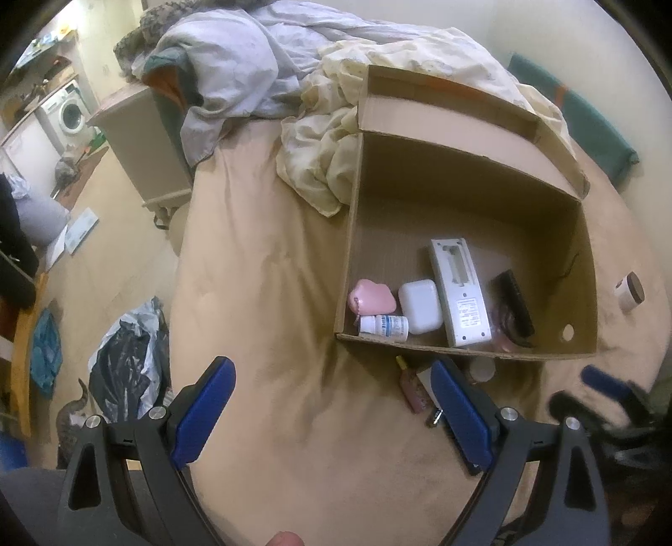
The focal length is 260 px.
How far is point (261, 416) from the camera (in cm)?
21.5
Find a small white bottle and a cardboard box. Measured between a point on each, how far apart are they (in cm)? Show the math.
Small white bottle: at (381, 326), depth ≈ 24.2 cm
Cardboard box: at (453, 160), depth ≈ 21.5 cm
Gap in the image plane ≈ 17.9 cm
Depth gap = 24.2 − 21.5 = 2.7 cm
Distance = √(gap in the image plane² + depth gap²) = √(17.9² + 2.7²) = 18.1 cm
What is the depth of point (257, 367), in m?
0.237
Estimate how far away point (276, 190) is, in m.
0.342
